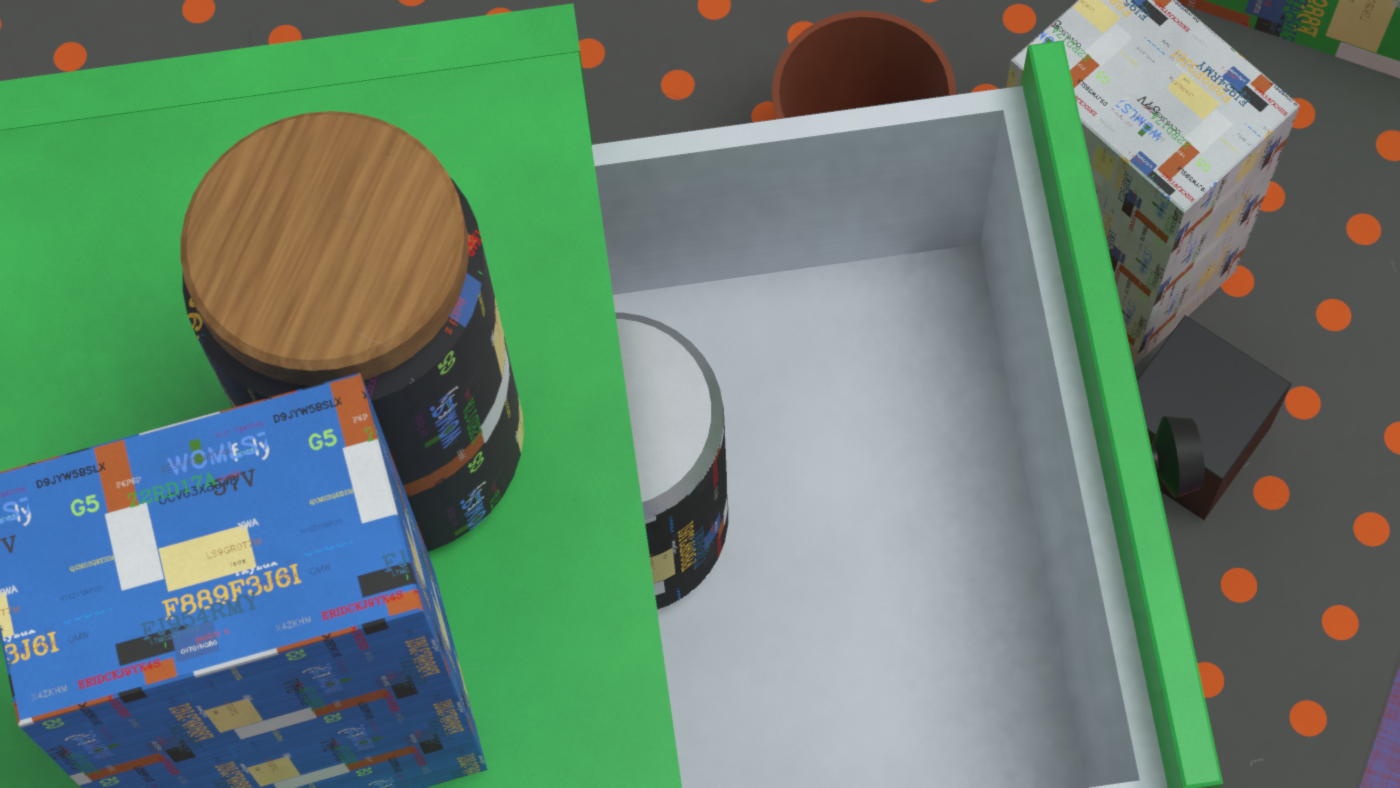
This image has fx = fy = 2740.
> Compute the depth of the spot at pixel (801, 88) in camera coordinates. (Unit: cm) Format: JSON
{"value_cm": 119.0}
> Say which is nearer to the lens: the spot at pixel (808, 35) or the jar at (362, 292). Format: JSON
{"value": "jar at (362, 292)"}
> Is the distance from the camera to the cube at (1215, 402) smaller than the distance from the camera to the box at (232, 607)? Format: JSON
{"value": false}
